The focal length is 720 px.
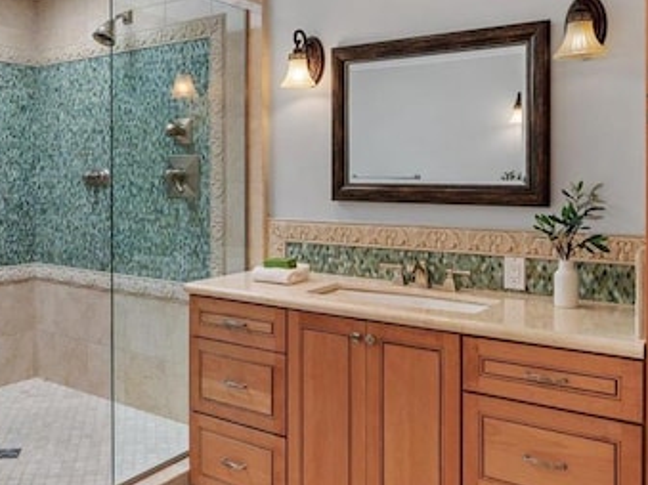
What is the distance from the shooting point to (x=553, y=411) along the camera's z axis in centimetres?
217

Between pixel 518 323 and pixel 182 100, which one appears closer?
pixel 518 323

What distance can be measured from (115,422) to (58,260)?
5.65 feet

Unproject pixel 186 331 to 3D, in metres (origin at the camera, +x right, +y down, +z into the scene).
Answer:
(-0.59, 0.38, 3.02)

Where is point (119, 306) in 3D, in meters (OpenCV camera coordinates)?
(-0.88, 0.28, 3.02)

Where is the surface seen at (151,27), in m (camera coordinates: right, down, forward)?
(-0.74, -0.93, 3.04)

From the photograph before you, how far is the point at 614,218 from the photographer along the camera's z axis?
2662 millimetres

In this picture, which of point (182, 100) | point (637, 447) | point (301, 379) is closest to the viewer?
point (637, 447)

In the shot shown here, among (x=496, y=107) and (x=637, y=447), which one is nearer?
(x=637, y=447)

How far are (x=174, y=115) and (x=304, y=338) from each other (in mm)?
1208

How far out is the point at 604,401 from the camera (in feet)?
6.89

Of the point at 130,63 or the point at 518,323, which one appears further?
the point at 130,63

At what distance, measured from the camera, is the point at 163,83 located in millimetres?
3095

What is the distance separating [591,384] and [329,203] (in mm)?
1475

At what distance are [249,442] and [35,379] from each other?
2.24 meters

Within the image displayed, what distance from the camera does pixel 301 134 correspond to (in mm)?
3348

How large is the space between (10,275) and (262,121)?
6.58ft

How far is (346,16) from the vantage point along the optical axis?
10.4 ft

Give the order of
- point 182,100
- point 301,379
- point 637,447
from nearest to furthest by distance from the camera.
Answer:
point 637,447 < point 301,379 < point 182,100

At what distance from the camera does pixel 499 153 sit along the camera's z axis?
284cm

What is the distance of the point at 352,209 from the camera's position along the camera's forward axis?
10.5 feet

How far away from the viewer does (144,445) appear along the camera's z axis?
9.78ft

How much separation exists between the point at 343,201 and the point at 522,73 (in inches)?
34.9
